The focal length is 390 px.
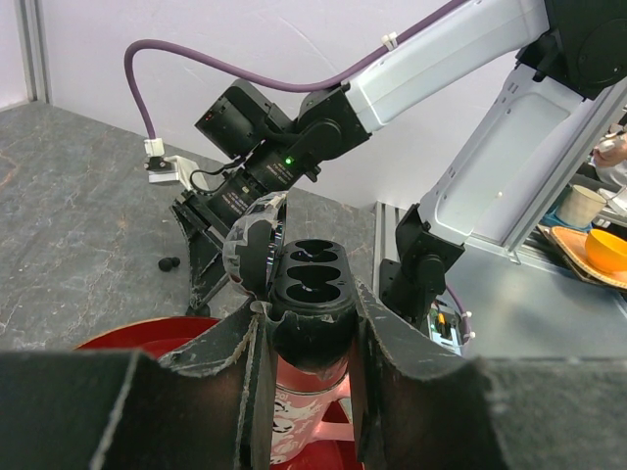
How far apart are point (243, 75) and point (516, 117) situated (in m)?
0.275

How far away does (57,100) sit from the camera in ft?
2.561

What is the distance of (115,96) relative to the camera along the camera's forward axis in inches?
29.90

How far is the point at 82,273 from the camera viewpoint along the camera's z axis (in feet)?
1.460

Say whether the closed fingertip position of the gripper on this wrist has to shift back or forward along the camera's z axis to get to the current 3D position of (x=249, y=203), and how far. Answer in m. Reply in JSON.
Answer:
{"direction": "forward", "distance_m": 0.261}

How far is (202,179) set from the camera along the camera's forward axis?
0.440 m

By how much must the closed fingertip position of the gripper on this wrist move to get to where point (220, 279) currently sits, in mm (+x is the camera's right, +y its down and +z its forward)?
(-106, 29, 273)

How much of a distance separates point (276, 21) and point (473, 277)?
56.5 centimetres

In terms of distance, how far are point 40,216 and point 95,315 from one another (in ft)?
0.621

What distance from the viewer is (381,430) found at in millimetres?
63

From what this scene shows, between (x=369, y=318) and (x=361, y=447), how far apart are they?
31mm

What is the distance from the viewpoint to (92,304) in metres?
0.416

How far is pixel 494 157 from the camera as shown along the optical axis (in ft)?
1.293

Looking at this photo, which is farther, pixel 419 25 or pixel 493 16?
pixel 419 25

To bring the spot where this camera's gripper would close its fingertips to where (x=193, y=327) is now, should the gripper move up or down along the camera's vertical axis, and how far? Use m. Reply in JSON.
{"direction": "down", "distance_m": 0.079}

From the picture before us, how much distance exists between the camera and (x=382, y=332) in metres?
0.092

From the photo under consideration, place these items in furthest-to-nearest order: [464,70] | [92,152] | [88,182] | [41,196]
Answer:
[92,152] → [88,182] → [41,196] → [464,70]

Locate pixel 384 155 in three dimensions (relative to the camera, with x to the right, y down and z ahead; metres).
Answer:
(0.129, -0.161, 0.760)

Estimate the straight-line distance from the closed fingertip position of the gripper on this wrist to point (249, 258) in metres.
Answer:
0.052

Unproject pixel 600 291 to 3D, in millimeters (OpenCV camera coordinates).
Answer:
(582, 114, 786)

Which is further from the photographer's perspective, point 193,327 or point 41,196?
point 41,196

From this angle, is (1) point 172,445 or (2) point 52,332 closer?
(1) point 172,445

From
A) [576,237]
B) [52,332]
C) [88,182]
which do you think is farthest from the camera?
[576,237]

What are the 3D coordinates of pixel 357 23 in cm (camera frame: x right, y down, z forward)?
(6.3, -35.6, 63.8)

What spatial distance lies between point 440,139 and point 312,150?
1.409ft

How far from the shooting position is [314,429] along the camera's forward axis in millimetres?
319

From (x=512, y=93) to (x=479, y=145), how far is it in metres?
0.057
